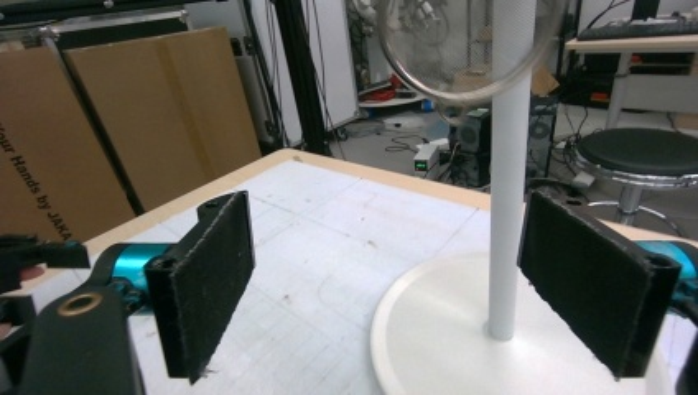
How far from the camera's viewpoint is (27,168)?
4.843 feet

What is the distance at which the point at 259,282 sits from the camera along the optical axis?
0.399 meters

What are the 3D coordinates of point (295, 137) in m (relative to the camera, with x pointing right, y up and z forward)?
(-0.273, 0.307, 1.844)

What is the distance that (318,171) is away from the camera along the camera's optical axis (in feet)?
2.086

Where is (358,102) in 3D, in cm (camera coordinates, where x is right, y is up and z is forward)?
(7.5, 74.0, 281.2)

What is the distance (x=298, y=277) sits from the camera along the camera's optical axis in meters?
0.396

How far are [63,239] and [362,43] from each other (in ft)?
8.080

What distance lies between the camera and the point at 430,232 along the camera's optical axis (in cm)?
42.8

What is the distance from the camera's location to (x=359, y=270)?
1.281ft

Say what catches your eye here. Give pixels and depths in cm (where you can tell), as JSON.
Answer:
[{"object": "strainer", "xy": [469, 50]}, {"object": "pole", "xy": [507, 204], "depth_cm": 22.2}]

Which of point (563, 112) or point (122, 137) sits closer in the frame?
point (122, 137)

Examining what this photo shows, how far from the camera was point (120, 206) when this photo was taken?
1.761m

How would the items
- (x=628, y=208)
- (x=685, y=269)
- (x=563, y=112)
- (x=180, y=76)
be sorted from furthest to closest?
(x=563, y=112)
(x=180, y=76)
(x=628, y=208)
(x=685, y=269)

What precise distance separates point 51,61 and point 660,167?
2.131 meters

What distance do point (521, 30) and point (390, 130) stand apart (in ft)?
8.069

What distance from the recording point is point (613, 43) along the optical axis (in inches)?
46.12

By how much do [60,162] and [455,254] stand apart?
1.812 m

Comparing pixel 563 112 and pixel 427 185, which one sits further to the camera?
pixel 563 112
